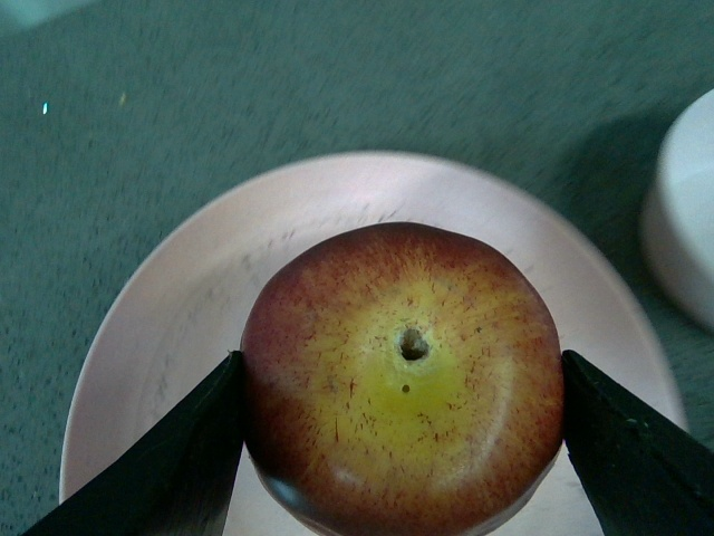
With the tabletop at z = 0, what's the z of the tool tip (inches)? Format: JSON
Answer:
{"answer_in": 4}
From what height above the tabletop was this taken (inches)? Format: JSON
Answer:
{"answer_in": 8}
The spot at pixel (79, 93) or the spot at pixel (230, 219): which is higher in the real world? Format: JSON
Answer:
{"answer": "spot at pixel (230, 219)"}
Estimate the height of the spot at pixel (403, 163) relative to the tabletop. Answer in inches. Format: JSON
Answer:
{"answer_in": 1}
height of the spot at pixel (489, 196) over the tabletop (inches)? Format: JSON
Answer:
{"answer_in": 1}
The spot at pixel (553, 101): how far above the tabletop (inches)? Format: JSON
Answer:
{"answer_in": 0}
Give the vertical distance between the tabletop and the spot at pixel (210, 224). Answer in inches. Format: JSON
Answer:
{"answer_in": 1}
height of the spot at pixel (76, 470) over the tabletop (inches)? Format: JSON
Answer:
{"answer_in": 1}
